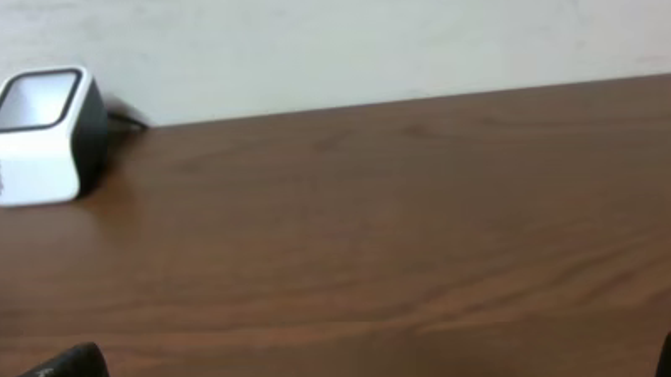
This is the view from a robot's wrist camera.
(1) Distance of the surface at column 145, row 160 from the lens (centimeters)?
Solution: 55.1 cm
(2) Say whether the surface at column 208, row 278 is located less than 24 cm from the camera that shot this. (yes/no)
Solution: No
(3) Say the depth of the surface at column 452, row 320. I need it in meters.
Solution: 0.320 m
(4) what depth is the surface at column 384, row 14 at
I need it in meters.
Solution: 0.561 m
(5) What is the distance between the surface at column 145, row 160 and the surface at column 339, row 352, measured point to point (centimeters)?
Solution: 33.0 cm
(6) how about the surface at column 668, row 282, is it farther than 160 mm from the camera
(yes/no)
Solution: Yes
